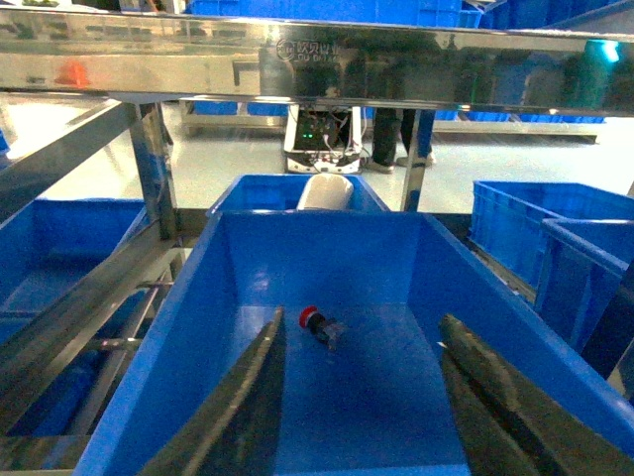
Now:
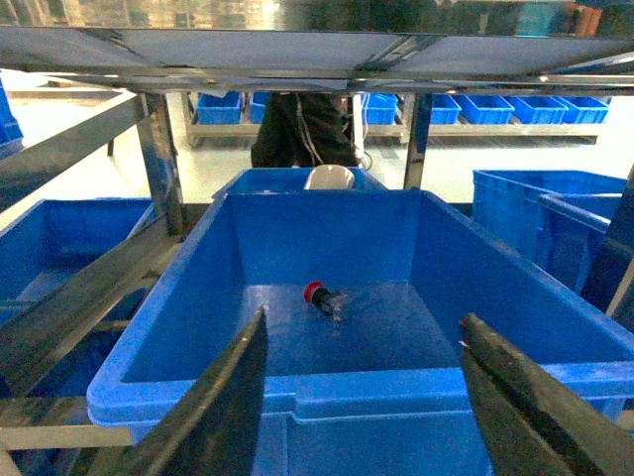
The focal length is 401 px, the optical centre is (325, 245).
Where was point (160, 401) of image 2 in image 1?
out of view
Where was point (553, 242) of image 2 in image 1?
[554, 269]
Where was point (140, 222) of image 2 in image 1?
[132, 226]
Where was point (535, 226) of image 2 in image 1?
[536, 247]
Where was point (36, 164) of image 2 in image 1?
[22, 179]
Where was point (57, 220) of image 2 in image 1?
[47, 221]
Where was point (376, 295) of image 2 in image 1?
[373, 319]
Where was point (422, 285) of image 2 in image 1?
[420, 310]
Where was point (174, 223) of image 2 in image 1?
[168, 229]
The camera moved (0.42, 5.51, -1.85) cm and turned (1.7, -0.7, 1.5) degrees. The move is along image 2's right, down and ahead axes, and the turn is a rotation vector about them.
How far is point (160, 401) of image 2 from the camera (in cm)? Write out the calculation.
Same point in image 1: out of view, so can't triangulate
Depth by eye ≈ 21.1 cm
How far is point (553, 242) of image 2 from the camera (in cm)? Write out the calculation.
Same point in image 1: (554, 269)
Lens distortion: small
Without the rotation = (554, 269) rotated by (-1.7, 0.7, -1.5) degrees = (562, 275)
Disparity in y = 275 - 242 = 33 px
Pixels from centre = 275 - 245 = 30 px
Depth = (focal length * move down - pixels from centre * move ahead) / disparity = (401 * 5.51 - 30 * (-1.85)) / 33 = (2209.51 - (-55.5)) / 33 = 2265.01 / 33 = 68.6 cm
